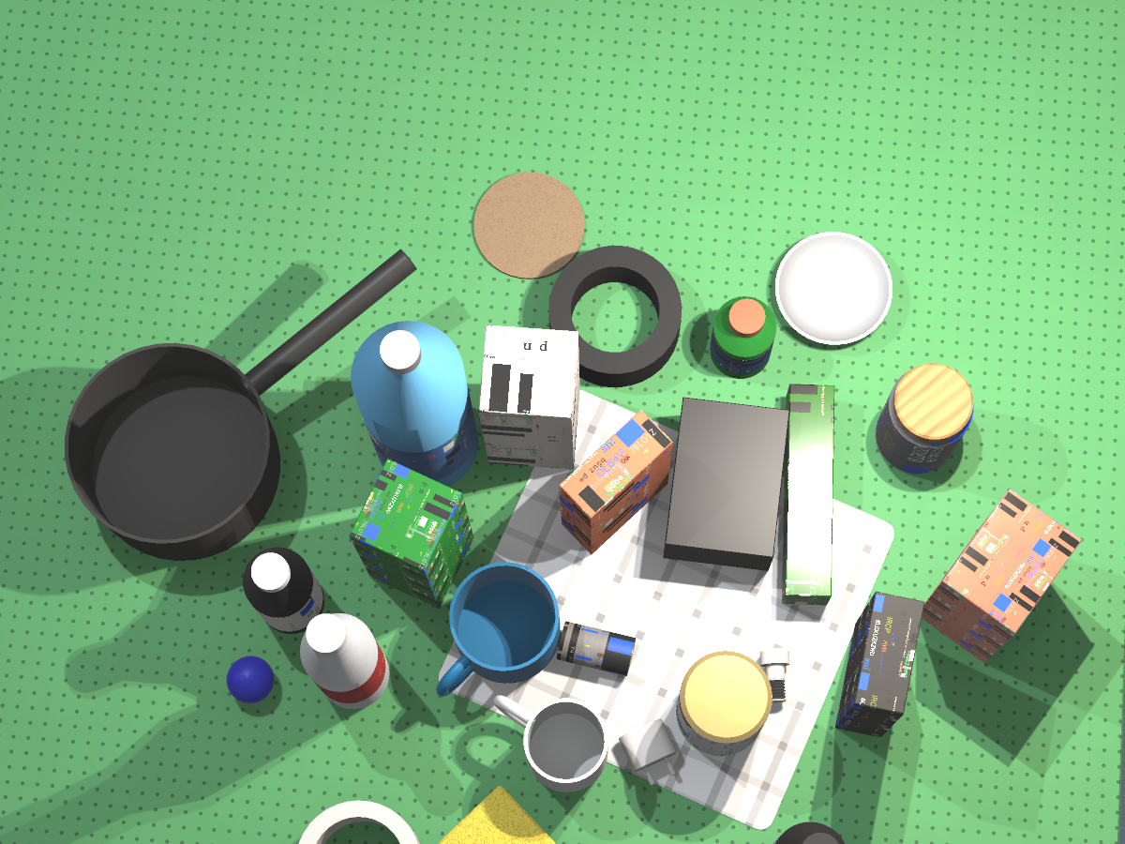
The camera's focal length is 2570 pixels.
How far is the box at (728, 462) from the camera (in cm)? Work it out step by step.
Actual span ≈ 13.5 cm
Opposite edges: (717, 563), (736, 403)
Span in the image = sqrt((736 - 717)^2 + (563 - 403)^2) = 161 px
Distance = focal length * actual span / span in the image = 2570 * 13.5 / 161 = 215.5 cm
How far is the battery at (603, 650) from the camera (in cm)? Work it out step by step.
Actual span ≈ 6.2 cm
Opposite edges: (559, 639), (631, 657)
Span in the image = sqrt((631 - 559)^2 + (657 - 639)^2) = 74 px
Distance = focal length * actual span / span in the image = 2570 * 6.2 / 74 = 215.3 cm
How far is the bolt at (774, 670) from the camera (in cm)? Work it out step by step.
Actual span ≈ 4.4 cm
Opposite edges: (774, 649), (774, 701)
Span in the image = 701 - 649 = 52 px
Distance = focal length * actual span / span in the image = 2570 * 4.4 / 52 = 217.5 cm
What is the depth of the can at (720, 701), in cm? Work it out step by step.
Actual span ≈ 7.2 cm
Opposite edges: (682, 683), (763, 723)
Span in the image = sqrt((763 - 682)^2 + (723 - 683)^2) = 90 px
Distance = focal length * actual span / span in the image = 2570 * 7.2 / 90 = 205.6 cm
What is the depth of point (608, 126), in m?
2.277
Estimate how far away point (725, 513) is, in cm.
212.8
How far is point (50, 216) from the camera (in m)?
2.265
